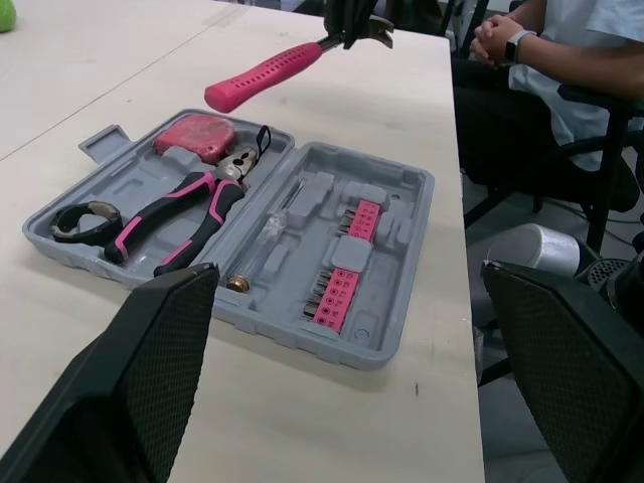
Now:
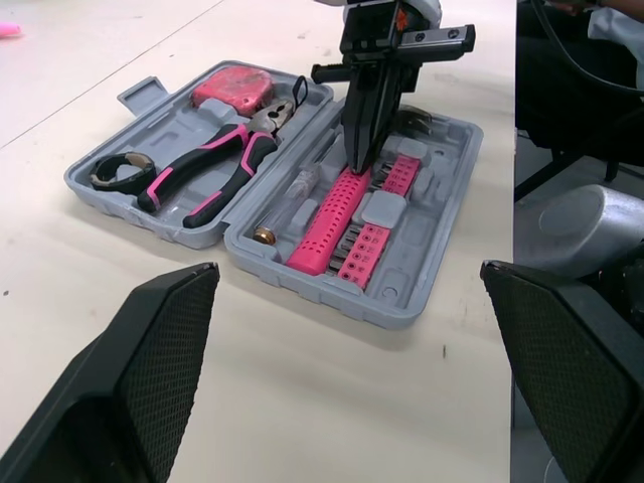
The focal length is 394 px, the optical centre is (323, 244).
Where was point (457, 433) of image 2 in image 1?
[435, 468]
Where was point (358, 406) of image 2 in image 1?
[341, 449]
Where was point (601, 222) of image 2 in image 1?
[540, 258]
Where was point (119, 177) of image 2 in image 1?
[82, 228]
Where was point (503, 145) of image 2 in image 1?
[452, 189]
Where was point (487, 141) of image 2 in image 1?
[437, 185]
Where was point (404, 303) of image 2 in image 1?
[376, 344]
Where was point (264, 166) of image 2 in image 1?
[233, 214]
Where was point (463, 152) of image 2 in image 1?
[418, 196]
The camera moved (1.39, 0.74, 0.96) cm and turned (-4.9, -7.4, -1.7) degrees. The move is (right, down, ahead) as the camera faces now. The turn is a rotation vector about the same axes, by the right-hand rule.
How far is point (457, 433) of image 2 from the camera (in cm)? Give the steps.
Same point in image 1: (435, 468)
Lens distortion: small
With the camera's turn undone = (435, 468) rotated by (4.9, 7.4, 1.7) degrees = (480, 438)
Disparity in x = 480 - 457 = 23 px
Pixels from centre = 480 - 323 = 157 px
Depth = (focal length × move right - pixels from centre × move ahead) / disparity = (394 × 1.39 - 157 × 0.96) / 23 = (547.66 - 150.72) / 23 = 396.94 / 23 = 17.3 cm
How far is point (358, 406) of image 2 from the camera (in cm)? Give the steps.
Same point in image 1: (341, 449)
Lens distortion: small
With the camera's turn undone = (341, 449) rotated by (4.9, 7.4, 1.7) degrees = (385, 411)
Disparity in x = 385 - 358 = 27 px
Pixels from centre = 385 - 323 = 62 px
Depth = (focal length × move right - pixels from centre × move ahead) / disparity = (394 × 1.39 - 62 × 0.96) / 27 = (547.66 - 59.52) / 27 = 488.14 / 27 = 18.1 cm
